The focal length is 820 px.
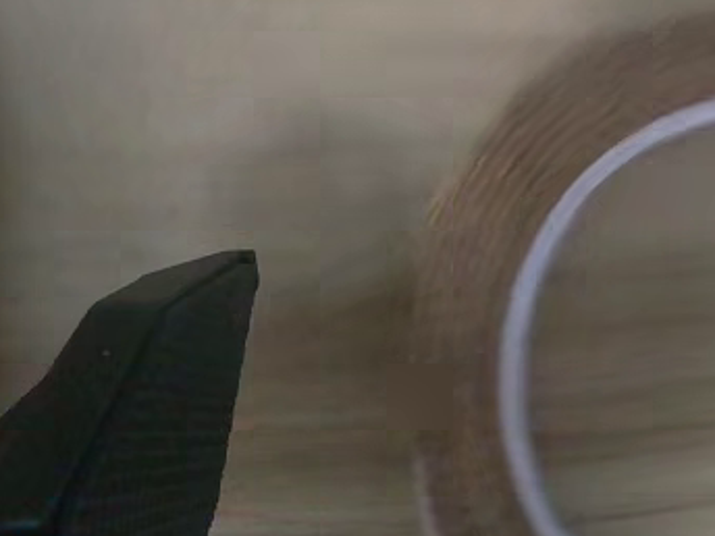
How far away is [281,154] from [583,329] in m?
0.050

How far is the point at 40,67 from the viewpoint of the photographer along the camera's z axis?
0.121 metres

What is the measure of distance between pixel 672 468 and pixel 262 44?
0.086 metres

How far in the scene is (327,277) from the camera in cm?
11.8

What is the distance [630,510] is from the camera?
4.49 inches

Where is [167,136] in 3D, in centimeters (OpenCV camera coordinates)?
(-2.8, -1.9, 12.2)

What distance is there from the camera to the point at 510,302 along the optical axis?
0.115 meters

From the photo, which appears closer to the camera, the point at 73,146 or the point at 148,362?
the point at 148,362

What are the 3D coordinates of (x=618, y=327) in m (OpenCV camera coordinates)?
(0.037, 0.009, 0.115)

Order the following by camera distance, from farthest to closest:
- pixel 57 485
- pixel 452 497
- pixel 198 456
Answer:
pixel 452 497 > pixel 198 456 > pixel 57 485

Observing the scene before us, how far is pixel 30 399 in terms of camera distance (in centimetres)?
6.8

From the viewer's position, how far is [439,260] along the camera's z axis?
0.117 metres

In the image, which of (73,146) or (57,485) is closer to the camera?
(57,485)

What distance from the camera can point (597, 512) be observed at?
11.4 cm

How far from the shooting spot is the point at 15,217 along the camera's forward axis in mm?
121

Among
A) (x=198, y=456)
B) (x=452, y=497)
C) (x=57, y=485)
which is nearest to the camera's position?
(x=57, y=485)

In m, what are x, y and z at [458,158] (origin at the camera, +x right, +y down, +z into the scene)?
(0.015, -0.016, 0.119)

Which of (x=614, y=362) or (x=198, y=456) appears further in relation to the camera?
(x=614, y=362)

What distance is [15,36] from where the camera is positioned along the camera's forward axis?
0.121m

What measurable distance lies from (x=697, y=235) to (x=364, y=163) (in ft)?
0.165

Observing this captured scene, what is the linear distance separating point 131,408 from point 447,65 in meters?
0.074

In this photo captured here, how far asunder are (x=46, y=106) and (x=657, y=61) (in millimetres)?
91
